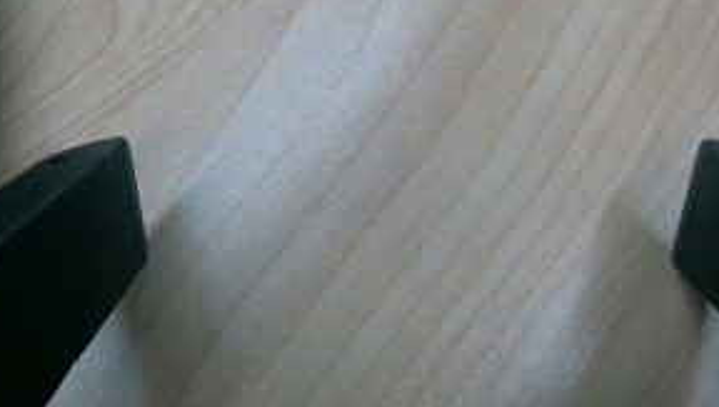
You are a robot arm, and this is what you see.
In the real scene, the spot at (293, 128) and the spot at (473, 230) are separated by 3.9cm, point to point.
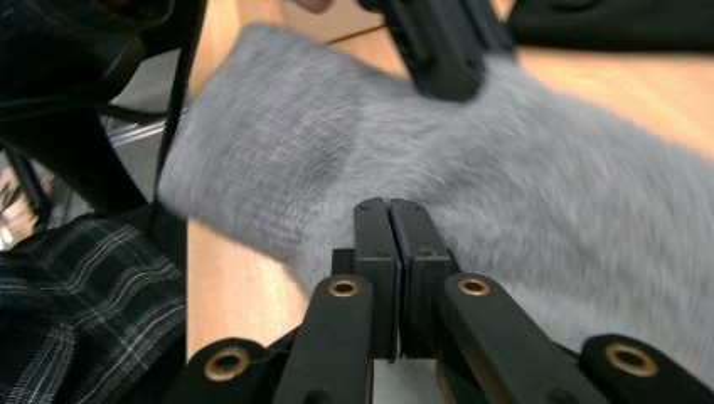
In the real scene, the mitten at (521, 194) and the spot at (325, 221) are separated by 6.5cm, point to point.
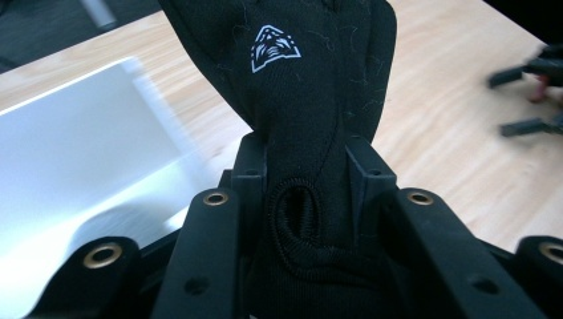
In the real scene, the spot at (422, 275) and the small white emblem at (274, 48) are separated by 8.3cm, point to point.
